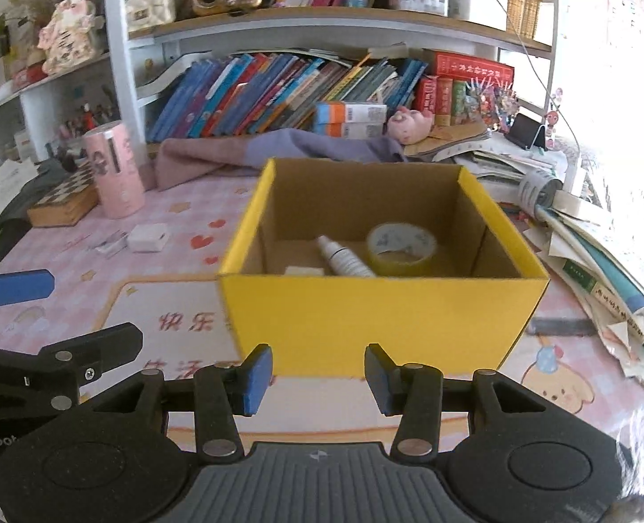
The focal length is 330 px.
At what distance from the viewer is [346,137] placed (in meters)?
0.674

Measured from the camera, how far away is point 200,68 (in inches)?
24.51

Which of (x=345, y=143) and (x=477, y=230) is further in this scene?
(x=345, y=143)

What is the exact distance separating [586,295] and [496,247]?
211mm

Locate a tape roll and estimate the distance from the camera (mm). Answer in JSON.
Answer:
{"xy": [401, 247], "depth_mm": 418}

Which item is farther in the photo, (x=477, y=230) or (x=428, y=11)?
(x=428, y=11)

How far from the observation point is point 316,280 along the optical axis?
0.679 feet

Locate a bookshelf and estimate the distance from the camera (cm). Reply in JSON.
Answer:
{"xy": [283, 92], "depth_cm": 66.5}

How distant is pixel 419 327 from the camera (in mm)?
233

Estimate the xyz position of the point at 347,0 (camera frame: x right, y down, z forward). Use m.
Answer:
(0.053, -0.533, 0.519)

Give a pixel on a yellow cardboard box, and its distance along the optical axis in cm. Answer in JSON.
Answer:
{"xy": [372, 318], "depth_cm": 22.8}

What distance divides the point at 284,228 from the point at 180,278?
149 mm

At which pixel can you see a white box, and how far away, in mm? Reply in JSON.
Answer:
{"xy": [148, 238], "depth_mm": 418}

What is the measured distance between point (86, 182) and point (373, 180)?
0.574 meters

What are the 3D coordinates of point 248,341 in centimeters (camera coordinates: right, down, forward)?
(-5.8, 6.3, 25.0)

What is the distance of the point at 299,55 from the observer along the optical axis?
618 millimetres

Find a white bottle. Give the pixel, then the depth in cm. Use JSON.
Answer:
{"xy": [345, 261], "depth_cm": 35.9}

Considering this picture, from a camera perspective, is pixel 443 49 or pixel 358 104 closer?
pixel 358 104

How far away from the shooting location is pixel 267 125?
28.22 inches

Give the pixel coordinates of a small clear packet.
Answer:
(110, 244)

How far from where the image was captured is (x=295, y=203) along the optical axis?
41.1 cm

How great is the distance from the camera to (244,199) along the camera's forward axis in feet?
1.792

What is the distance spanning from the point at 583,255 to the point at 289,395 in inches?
16.33
